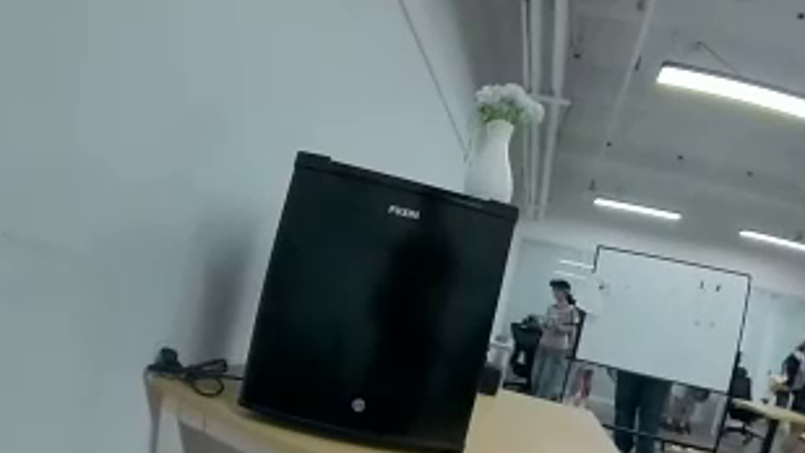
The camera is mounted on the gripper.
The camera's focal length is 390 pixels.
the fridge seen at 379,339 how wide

That'd be about 16in.

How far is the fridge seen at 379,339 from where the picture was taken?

Approximately 26in.

